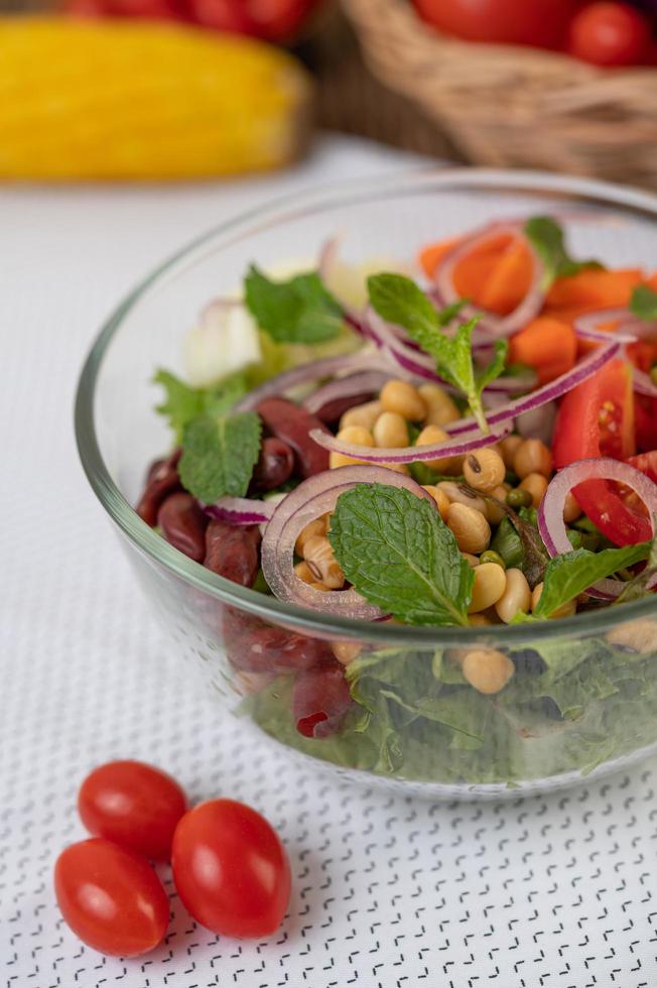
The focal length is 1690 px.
The cherry tomato seen at <231, 869> — how wide is it in reality in cm? Round it.
Best guess: 3 cm.
I need the length of the sliced red onion seen at <407, 451>. Answer in cm. Round it.
It measures roughly 5 cm.
Depth of the green mint leaf seen at <432, 337> from the viewer in cm? Round it.
The camera is 44 cm from the green mint leaf seen at <432, 337>.
The sliced red onion seen at <407, 451> — depth in cm? Round it.
Estimated at 41 cm.
quick check: the carrot slice seen at <594, 289> or the cherry tomato seen at <231, 869> closer to cam?
The cherry tomato.
how long the green mint leaf seen at <432, 337> is in cm? Round it.
Estimated 5 cm.
